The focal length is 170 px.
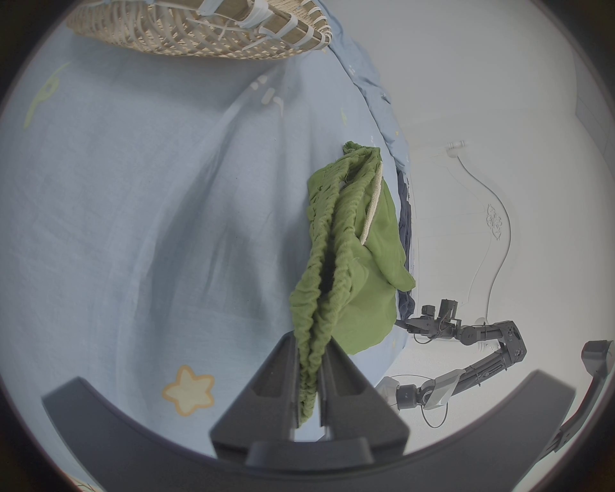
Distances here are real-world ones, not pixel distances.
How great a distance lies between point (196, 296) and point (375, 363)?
43.1 centimetres

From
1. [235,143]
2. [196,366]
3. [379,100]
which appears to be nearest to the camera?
[196,366]

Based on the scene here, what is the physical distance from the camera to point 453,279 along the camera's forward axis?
0.737 metres

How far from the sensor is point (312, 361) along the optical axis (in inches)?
2.55

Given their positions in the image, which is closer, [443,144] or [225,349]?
[225,349]

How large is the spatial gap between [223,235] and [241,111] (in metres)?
0.102

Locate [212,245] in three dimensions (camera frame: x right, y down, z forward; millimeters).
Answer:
(-58, -1, 94)

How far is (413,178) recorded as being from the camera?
108.3cm

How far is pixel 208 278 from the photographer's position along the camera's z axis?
0.297 ft

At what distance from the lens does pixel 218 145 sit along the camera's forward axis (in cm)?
9.6

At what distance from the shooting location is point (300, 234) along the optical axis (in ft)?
0.517

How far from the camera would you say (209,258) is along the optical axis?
0.092m

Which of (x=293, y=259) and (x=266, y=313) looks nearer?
(x=266, y=313)

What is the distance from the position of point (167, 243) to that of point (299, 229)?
10.8cm

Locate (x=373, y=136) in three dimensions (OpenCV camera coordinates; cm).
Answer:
(21.3, -35.2, 45.1)

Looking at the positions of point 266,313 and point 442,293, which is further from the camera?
point 442,293

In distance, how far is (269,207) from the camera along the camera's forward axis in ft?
0.428

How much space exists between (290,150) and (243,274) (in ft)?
0.410

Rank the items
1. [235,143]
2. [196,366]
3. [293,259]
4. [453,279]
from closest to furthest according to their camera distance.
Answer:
[196,366] < [235,143] < [293,259] < [453,279]

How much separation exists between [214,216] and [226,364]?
99 millimetres

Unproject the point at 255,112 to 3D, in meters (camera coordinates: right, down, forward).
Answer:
(-0.045, -0.116, 0.117)

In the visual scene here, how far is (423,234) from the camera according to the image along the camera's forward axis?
930mm

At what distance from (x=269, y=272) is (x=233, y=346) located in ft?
0.196
